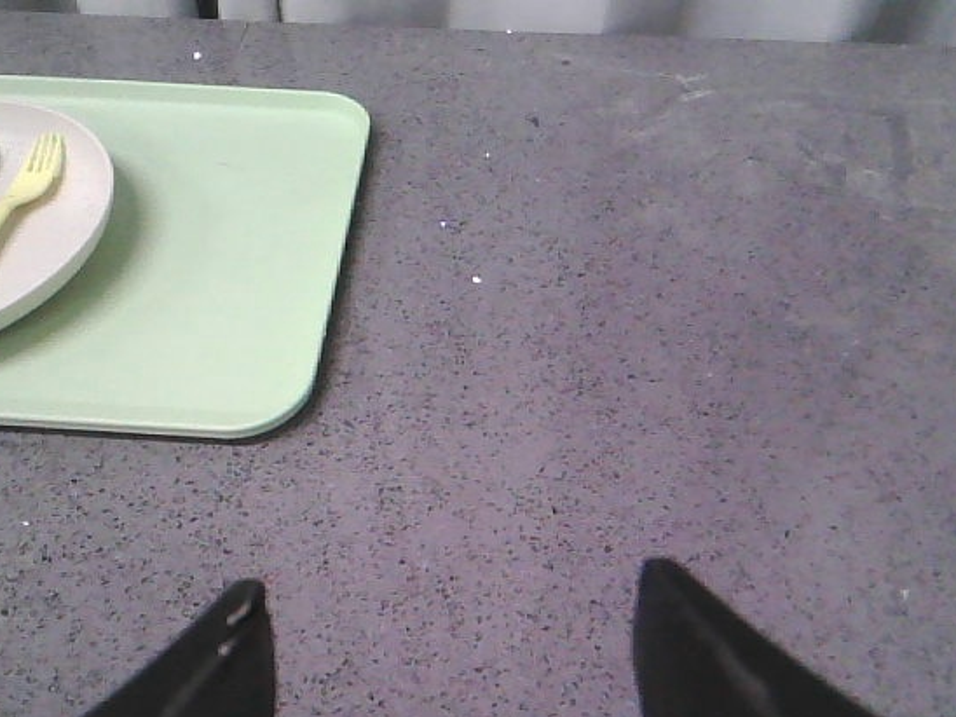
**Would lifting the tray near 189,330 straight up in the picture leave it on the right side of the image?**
no

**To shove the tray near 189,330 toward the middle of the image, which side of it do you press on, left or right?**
left

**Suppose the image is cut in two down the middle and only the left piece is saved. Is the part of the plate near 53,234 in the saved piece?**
yes

